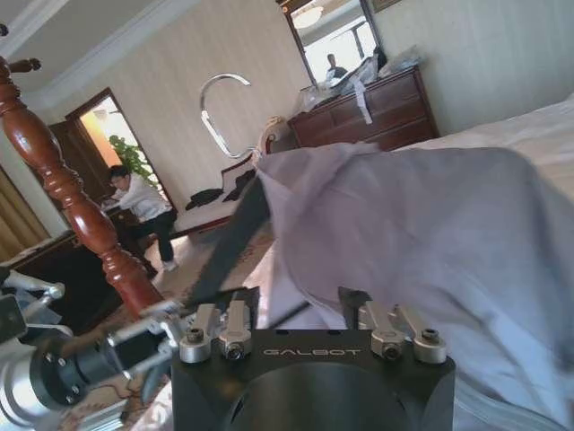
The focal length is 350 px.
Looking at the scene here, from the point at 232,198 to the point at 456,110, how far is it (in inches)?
90.47

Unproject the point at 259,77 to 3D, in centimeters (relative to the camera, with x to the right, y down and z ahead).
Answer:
(-24.1, -146.7, 365.7)

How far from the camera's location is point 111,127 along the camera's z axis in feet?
15.534

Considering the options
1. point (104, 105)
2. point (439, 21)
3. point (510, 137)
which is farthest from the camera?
point (104, 105)

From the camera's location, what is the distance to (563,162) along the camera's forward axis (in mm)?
866

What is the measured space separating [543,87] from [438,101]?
81.1cm

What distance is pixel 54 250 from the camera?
296.1 cm

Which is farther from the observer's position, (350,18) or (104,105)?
(104,105)

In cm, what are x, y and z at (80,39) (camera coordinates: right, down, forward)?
(-213.6, -187.9, 366.4)

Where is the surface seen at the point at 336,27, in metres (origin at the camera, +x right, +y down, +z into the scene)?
(0.494, -1.742, 3.184)

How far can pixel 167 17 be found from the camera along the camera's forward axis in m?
3.700

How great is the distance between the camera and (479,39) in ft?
9.574

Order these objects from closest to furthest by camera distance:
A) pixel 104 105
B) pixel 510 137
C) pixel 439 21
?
pixel 510 137 → pixel 439 21 → pixel 104 105

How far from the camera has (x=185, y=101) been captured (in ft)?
13.290

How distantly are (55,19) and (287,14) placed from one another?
2061mm

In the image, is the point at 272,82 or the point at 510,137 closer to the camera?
the point at 510,137

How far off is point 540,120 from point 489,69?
7.044ft

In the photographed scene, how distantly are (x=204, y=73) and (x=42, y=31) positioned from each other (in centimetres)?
149.3

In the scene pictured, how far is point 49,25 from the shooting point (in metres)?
3.107

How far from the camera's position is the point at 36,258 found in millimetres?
2810

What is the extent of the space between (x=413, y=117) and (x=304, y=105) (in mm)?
949

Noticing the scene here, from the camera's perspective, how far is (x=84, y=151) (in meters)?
4.756
